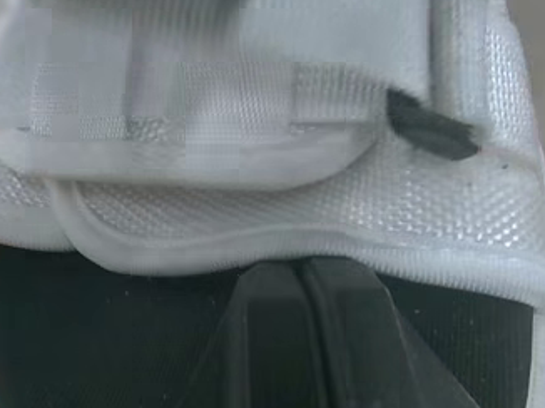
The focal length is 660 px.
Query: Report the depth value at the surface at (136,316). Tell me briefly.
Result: Maybe 10.5 centimeters.
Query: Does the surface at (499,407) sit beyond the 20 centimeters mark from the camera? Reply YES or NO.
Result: NO
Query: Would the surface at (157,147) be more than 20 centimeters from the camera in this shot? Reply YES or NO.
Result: NO
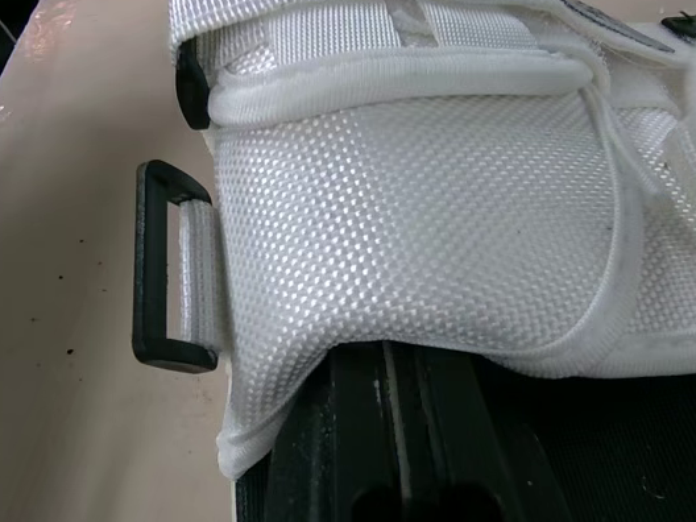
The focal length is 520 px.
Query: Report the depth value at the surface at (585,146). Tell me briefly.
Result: Maybe 7.8 centimeters.
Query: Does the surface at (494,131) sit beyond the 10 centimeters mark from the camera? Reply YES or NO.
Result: NO
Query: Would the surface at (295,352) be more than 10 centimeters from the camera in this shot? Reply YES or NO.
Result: NO
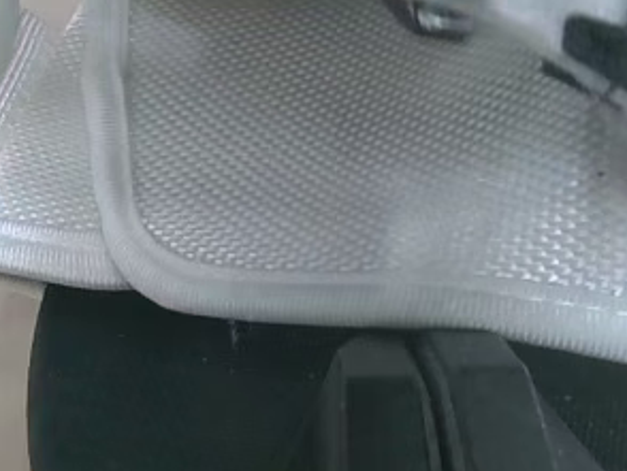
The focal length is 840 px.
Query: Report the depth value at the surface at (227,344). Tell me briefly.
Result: Maybe 10.5 centimeters.
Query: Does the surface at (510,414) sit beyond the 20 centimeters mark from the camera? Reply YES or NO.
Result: NO
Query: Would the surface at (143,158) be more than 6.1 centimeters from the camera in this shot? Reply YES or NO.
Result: YES
